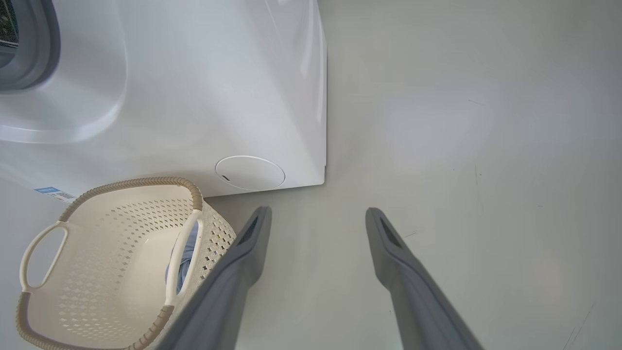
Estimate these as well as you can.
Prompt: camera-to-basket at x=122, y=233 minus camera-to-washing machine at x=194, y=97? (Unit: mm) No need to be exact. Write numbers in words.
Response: one hundred eighty-nine millimetres

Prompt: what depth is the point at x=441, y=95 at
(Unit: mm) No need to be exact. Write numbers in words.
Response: four hundred forty-nine millimetres

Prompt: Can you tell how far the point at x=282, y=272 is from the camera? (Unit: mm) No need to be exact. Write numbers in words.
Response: three hundred fifty-three millimetres

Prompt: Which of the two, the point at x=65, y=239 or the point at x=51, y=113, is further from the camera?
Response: the point at x=65, y=239

